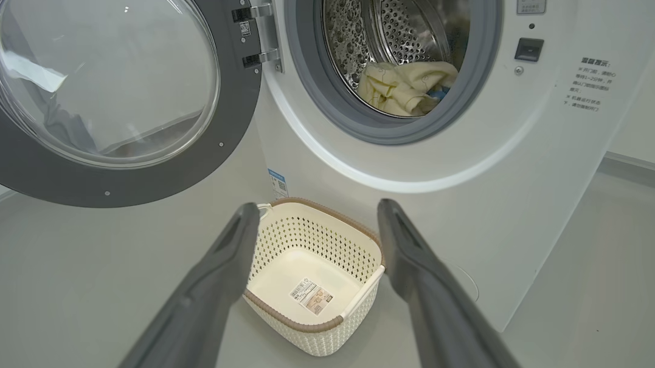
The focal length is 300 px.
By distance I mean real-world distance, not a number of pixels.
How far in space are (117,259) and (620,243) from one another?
1.198 meters

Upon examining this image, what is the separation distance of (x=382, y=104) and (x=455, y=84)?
0.805 feet

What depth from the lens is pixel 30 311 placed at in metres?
0.635

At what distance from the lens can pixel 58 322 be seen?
0.612 meters

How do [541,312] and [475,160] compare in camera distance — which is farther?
[541,312]

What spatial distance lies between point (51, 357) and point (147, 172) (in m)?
0.423

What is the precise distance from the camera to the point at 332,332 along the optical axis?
0.433m

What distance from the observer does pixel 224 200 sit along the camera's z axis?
0.918 m

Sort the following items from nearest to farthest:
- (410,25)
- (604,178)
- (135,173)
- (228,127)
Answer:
(135,173), (228,127), (410,25), (604,178)

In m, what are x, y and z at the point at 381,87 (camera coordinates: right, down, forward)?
(0.108, -0.194, 0.601)

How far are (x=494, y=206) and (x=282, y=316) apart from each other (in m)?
0.334

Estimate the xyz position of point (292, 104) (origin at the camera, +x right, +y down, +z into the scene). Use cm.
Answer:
(-6.9, -15.9, 59.5)

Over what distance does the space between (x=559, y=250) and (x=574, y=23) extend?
22.95 inches

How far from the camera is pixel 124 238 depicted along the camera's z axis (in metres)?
0.809

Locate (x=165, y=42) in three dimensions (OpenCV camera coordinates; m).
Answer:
(-0.231, -0.201, 0.411)

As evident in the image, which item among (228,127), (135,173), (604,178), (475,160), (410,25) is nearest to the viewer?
(475,160)

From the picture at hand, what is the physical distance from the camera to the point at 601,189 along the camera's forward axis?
824 millimetres

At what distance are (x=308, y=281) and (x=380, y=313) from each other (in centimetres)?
16.1

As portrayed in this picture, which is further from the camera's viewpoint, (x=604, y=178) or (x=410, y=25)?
(x=604, y=178)

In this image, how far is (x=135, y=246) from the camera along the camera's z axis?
0.786 meters

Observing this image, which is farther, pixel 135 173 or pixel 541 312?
pixel 541 312

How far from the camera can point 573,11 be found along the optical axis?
25.2cm

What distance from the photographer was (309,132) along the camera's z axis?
603 millimetres
